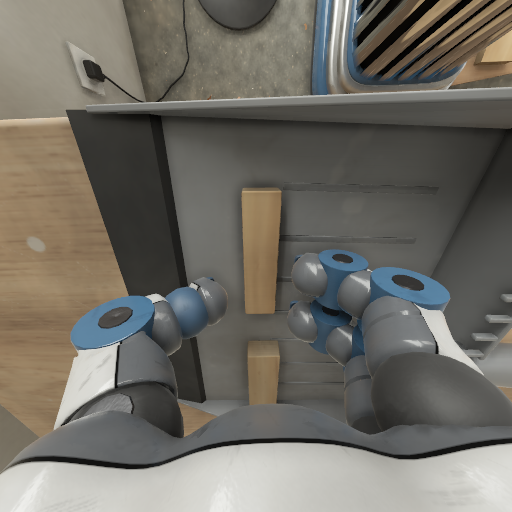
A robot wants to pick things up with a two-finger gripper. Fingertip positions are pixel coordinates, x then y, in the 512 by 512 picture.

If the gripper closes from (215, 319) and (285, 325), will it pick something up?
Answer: No

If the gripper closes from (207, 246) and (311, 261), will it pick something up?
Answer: Yes

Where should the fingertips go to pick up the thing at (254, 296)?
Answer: [[227, 254], [293, 254]]

